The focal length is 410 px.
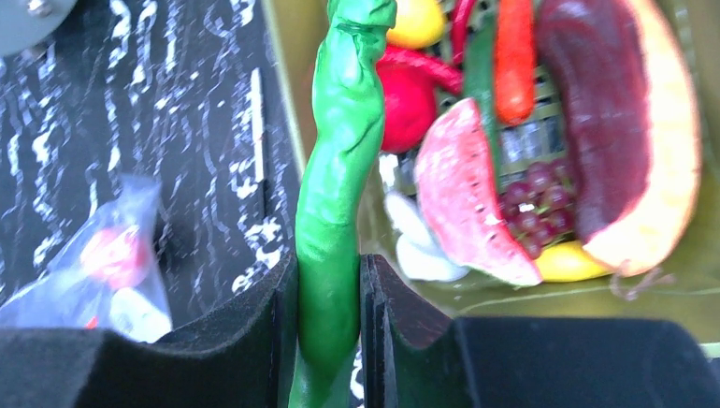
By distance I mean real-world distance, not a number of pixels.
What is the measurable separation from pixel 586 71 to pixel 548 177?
8.3cm

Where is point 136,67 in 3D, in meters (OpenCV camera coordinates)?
(-0.272, -0.165, 0.489)

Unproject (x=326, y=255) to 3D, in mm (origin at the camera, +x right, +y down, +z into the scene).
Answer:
(-10, 16, 127)

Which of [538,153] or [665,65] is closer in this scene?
[665,65]

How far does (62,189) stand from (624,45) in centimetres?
64.6

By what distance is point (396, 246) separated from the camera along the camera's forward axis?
1.243 ft

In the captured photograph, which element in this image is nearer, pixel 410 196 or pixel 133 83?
pixel 410 196

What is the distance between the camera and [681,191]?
27.2 cm

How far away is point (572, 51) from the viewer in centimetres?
31.1

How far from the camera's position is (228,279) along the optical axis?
0.471 metres

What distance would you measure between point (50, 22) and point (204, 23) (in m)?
0.196

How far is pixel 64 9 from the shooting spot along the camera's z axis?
1.572 ft

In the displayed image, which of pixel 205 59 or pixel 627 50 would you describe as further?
pixel 205 59

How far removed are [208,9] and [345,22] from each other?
40.9cm

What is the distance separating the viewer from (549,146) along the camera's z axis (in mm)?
348

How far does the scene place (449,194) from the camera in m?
0.321

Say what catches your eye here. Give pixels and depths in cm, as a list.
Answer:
- long green pepper [340, 153]: 12.4 cm

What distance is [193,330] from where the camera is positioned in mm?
75
